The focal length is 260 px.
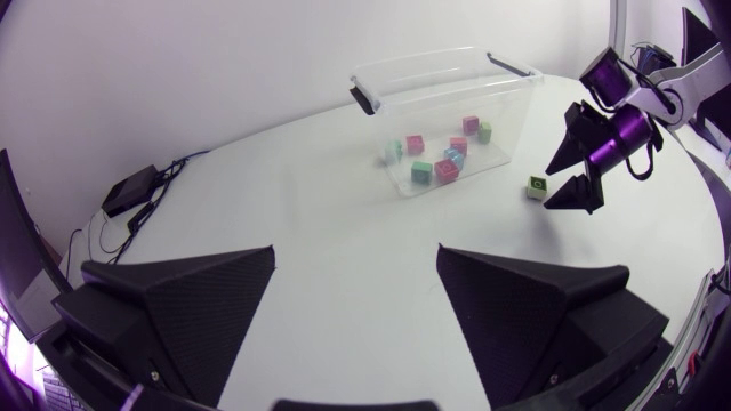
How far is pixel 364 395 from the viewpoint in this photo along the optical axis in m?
0.211

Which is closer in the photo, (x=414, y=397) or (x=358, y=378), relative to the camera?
(x=414, y=397)

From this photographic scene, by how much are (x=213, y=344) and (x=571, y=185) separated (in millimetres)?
360

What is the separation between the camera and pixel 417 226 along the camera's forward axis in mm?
367

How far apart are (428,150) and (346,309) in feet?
0.781

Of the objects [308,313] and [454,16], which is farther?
[454,16]

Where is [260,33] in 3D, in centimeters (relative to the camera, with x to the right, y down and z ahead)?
(-23.4, -38.1, 53.5)

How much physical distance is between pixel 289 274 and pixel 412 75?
0.392 metres

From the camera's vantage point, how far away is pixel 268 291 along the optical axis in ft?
1.088

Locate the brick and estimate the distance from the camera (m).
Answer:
[537,185], 0.350 m

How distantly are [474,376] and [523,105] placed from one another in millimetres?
383

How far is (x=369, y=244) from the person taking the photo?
1.183 feet

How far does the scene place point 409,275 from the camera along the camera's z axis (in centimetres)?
31.3

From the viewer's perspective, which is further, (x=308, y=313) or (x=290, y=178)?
(x=290, y=178)

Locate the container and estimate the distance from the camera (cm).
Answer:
(440, 62), 42.8 cm

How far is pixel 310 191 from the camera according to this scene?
47.1cm

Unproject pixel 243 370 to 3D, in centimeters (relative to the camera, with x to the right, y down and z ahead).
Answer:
(-14.1, 23.4, 24.5)

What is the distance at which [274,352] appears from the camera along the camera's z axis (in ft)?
0.863

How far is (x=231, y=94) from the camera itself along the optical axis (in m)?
0.619
